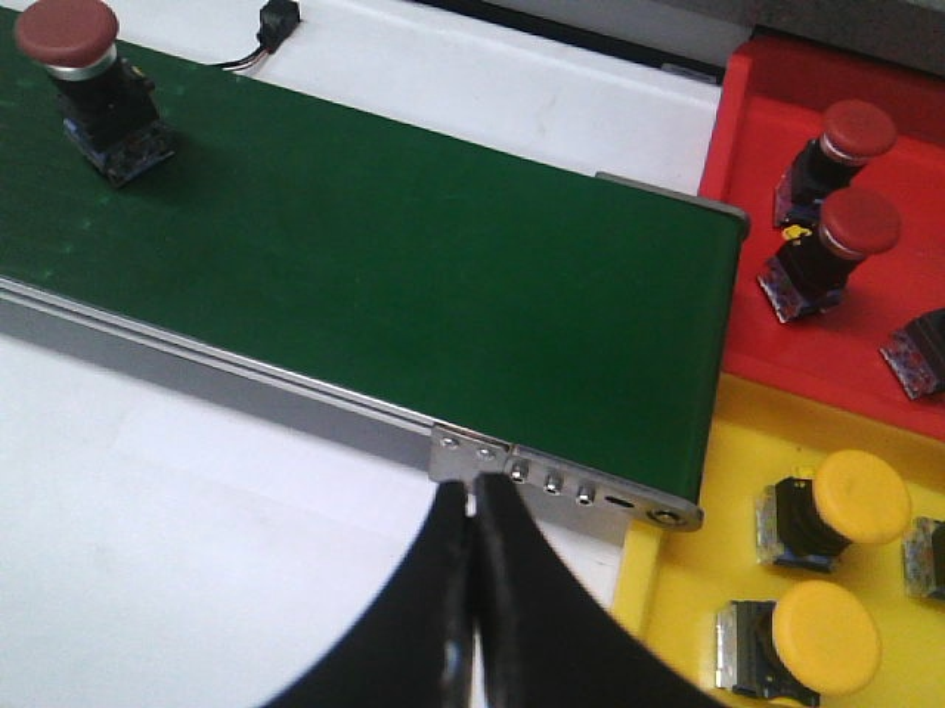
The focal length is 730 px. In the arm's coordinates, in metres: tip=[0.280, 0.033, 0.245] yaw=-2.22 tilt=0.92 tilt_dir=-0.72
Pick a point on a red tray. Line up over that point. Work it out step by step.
Red tray: pixel (821, 357)
Going straight down, the gripper lands at: (440, 697)
Error right in the image ≈ 0.205 m
Error up in the image ≈ 0.165 m
Image right, in the arm's axes = (cos(yaw), sin(yaw)) = (cos(-2.22), sin(-2.22)) = (-0.605, -0.797)
Image up, in the arm's axes = (-sin(yaw), cos(yaw)) = (0.797, -0.605)
Move = error right × image right + error up × image up = 0.205 × (-0.605, -0.797) + 0.165 × (0.797, -0.605) = (0.007, -0.263) m
Target = tip + move = (0.280, 0.033) + (0.007, -0.263) = (0.287, -0.230) m
Length of the move = √(0.007² + (-0.263)²) = 0.263 m
Lined up to begin with (within 0.02 m)? 0.263 ≥ 0.02, so no
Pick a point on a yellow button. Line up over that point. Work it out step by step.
Yellow button: pixel (824, 633)
Going straight down, the gripper lands at: (440, 697)
Error right in the image ≈ 0.134 m
Error up in the image ≈ 0.012 m
Image right, in the arm's axes = (cos(yaw), sin(yaw)) = (cos(-2.22), sin(-2.22)) = (-0.605, -0.797)
Image up, in the arm's axes = (-sin(yaw), cos(yaw)) = (0.797, -0.605)
Move = error right × image right + error up × image up = 0.134 × (-0.605, -0.797) + 0.012 × (0.797, -0.605) = (-0.072, -0.114) m
Target = tip + move = (0.280, 0.033) + (-0.072, -0.114) = (0.208, -0.081) m
Length of the move = √((-0.072)² + (-0.114)²) = 0.135 m
Lined up to begin with (within 0.02 m)? 0.135 ≥ 0.02, so no
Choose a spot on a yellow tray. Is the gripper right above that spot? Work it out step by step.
Yellow tray: pixel (772, 434)
Going straight down, the gripper lands at: (440, 697)
Error right in the image ≈ 0.168 m
Error up in the image ≈ 0.119 m
Image right, in the arm's axes = (cos(yaw), sin(yaw)) = (cos(-2.22), sin(-2.22)) = (-0.605, -0.797)
Image up, in the arm's axes = (-sin(yaw), cos(yaw)) = (0.797, -0.605)
Move = error right × image right + error up × image up = 0.168 × (-0.605, -0.797) + 0.119 × (0.797, -0.605) = (-0.007, -0.206) m
Target = tip + move = (0.280, 0.033) + (-0.007, -0.206) = (0.273, -0.173) m
Length of the move = √((-0.007)² + (-0.206)²) = 0.206 m
Lined up (within 0.02 m)? 0.206 ≥ 0.02, so no
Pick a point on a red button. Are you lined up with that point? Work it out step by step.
Red button: pixel (858, 217)
Going straight down, the gripper lands at: (440, 697)
Error right in the image ≈ 0.194 m
Error up in the image ≈ 0.196 m
Image right, in the arm's axes = (cos(yaw), sin(yaw)) = (cos(-2.22), sin(-2.22)) = (-0.605, -0.797)
Image up, in the arm's axes = (-sin(yaw), cos(yaw)) = (0.797, -0.605)
Move = error right × image right + error up × image up = 0.194 × (-0.605, -0.797) + 0.196 × (0.797, -0.605) = (0.039, -0.273) m
Target = tip + move = (0.280, 0.033) + (0.039, -0.273) = (0.319, -0.240) m
Length of the move = √(0.039² + (-0.273)²) = 0.276 m
Lined up (within 0.02 m)? 0.276 ≥ 0.02, so no
